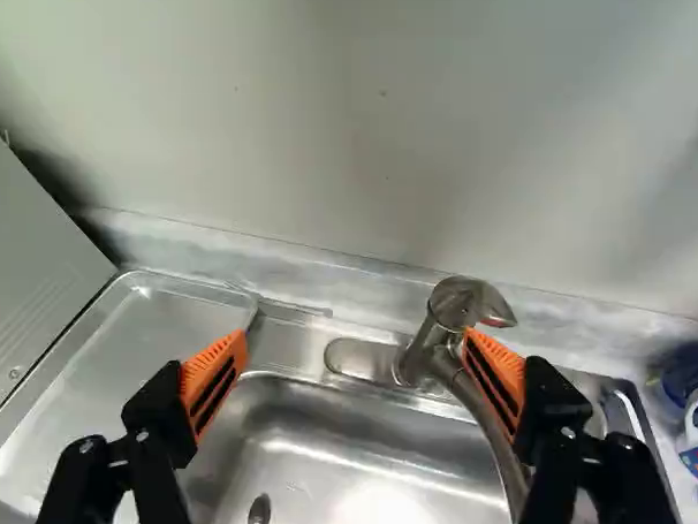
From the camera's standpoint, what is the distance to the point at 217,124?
0.289 m

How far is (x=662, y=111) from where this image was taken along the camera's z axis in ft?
0.649

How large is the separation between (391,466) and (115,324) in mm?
501

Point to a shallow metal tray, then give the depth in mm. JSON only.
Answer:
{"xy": [99, 364], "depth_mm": 374}

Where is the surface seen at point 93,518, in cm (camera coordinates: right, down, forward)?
(-8.4, 8.4, 8.4)

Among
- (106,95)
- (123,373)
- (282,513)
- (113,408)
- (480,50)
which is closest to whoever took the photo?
(480,50)

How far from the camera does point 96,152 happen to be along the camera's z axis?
35.0cm

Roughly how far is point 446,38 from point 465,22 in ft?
0.048

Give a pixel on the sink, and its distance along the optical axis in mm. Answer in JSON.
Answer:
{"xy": [342, 466], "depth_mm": 465}

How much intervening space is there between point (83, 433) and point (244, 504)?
0.263m

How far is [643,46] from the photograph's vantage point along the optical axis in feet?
0.577

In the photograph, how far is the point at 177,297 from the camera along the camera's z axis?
0.446 metres

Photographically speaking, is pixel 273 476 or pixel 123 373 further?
pixel 273 476

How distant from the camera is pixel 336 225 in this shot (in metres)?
0.357

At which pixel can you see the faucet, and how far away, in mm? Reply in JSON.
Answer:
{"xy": [464, 305], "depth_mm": 233}

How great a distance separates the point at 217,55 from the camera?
0.789 feet

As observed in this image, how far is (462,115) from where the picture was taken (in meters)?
0.234

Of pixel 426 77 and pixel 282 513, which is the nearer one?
pixel 426 77

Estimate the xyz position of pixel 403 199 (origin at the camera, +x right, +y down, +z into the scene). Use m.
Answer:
(0.061, -0.068, 0.307)

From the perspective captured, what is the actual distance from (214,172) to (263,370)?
0.265m
